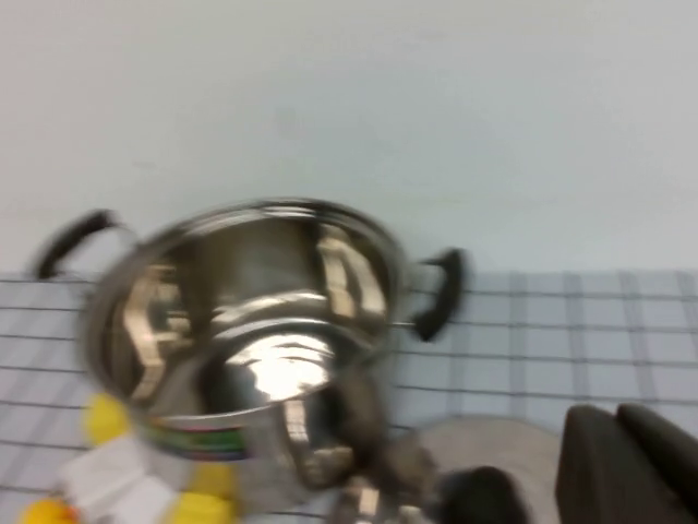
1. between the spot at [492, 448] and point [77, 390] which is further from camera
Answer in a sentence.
I'd go with point [77, 390].
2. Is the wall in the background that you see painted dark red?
No, it's a pale whitish colour.
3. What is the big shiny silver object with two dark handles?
A metal pot
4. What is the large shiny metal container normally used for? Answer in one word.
Cooking
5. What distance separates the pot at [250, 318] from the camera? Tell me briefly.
Approximately 59.0 cm.
